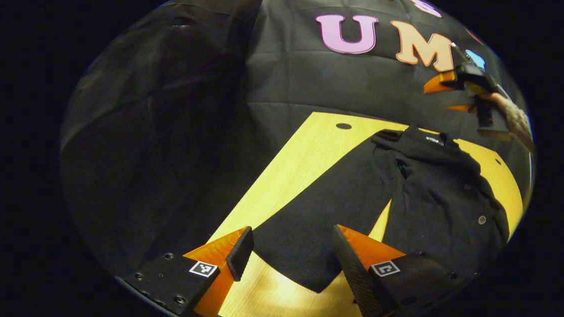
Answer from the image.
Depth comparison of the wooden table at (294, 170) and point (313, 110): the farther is point (313, 110).
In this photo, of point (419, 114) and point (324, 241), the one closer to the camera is point (324, 241).
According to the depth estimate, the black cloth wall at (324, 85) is 26.4 inches from the camera.
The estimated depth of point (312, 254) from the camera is 5.8 inches.
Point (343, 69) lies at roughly 23.1 inches from the camera.
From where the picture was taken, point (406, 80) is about 18.1 inches away.
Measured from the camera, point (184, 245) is 16.2 inches away.
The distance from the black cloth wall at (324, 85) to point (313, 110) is 6.3 inches.
